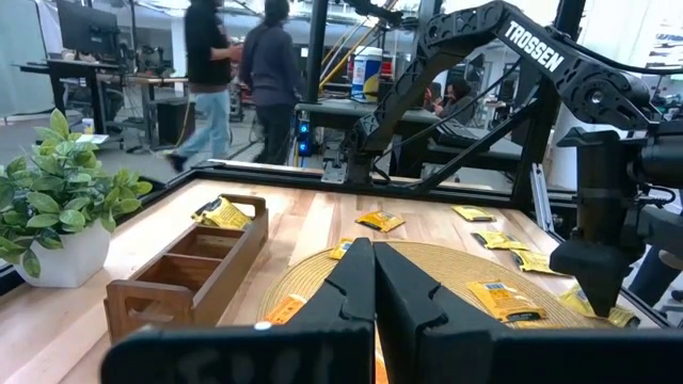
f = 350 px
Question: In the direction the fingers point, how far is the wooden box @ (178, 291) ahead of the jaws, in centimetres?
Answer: 15.5 centimetres

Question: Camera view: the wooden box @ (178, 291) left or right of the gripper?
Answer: Left

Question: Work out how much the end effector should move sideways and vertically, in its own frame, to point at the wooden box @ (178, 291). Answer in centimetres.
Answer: Left by 15.5 centimetres / down by 12.6 centimetres

